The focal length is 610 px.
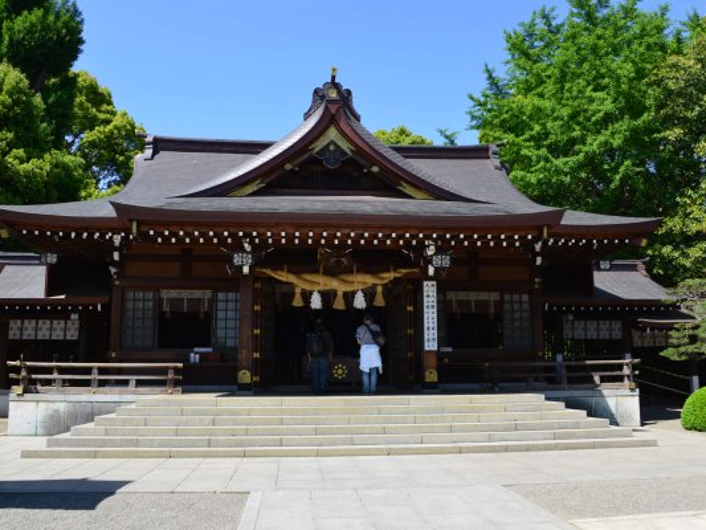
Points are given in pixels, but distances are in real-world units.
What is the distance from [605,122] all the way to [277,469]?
867 inches

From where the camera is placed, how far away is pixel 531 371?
16807mm

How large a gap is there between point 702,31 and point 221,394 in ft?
79.9

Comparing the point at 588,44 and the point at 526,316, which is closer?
the point at 526,316

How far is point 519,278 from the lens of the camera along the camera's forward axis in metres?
16.6

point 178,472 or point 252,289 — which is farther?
point 252,289

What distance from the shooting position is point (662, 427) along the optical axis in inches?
585

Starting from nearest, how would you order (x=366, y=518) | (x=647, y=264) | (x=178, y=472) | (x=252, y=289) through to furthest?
(x=366, y=518) < (x=178, y=472) < (x=252, y=289) < (x=647, y=264)

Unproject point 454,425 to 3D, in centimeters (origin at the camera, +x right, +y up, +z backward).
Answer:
(194, -306, -1168)

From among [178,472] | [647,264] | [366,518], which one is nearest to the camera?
[366,518]

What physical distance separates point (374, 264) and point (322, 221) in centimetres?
254

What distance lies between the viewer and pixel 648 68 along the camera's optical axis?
85.5ft

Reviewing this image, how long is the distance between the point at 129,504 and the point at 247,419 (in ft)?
15.6

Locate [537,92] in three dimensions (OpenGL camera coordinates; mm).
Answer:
(8428, 7910, -28078)

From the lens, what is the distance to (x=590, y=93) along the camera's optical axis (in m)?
25.2

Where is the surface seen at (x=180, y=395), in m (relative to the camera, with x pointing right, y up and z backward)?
(-3.67, -2.78, -13.12)

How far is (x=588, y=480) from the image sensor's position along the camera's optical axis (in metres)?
8.26

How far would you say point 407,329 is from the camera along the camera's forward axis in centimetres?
1624

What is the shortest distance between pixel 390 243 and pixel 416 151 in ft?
28.2

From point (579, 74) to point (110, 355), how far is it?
865 inches

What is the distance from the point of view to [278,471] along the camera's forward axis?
9071 mm

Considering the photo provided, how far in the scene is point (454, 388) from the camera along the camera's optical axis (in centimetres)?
1566
